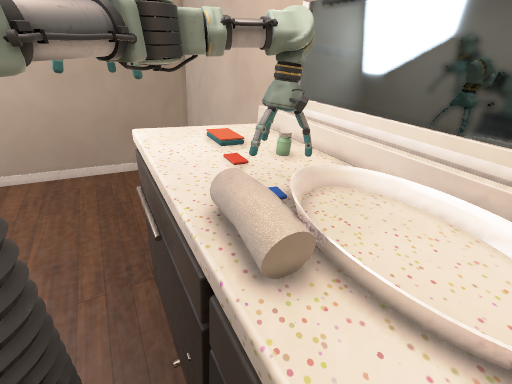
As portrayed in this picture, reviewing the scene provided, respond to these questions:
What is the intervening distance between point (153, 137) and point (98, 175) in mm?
2015

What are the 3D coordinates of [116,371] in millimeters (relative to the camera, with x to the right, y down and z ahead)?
(-595, 766, 1030)

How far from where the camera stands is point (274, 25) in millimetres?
446

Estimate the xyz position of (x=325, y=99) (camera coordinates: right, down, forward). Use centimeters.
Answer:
(30.7, -40.8, 106.5)

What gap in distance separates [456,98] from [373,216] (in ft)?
1.405

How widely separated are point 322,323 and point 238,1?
6.061ft

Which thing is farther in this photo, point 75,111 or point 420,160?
point 75,111

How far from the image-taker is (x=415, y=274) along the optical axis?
1.440 ft

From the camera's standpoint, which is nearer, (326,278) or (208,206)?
(326,278)

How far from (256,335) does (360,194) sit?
0.530m

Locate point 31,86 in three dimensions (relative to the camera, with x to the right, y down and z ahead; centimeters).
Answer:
(-189.2, -88.9, 203.3)

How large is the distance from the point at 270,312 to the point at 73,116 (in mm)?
2738

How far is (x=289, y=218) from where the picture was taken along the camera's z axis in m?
0.380

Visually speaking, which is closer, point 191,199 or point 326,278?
point 326,278

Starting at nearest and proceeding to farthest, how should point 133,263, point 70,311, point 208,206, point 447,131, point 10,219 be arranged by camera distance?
1. point 208,206
2. point 447,131
3. point 70,311
4. point 133,263
5. point 10,219

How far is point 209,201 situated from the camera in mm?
596

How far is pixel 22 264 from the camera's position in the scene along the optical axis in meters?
0.387

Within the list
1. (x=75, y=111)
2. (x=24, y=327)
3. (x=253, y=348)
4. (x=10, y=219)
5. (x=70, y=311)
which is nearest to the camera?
(x=253, y=348)

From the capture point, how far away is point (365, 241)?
1.679 feet

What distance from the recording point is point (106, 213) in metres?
2.001

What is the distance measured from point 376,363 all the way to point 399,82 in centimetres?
82.7

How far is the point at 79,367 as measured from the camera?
1.030m

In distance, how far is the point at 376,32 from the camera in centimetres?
83.0
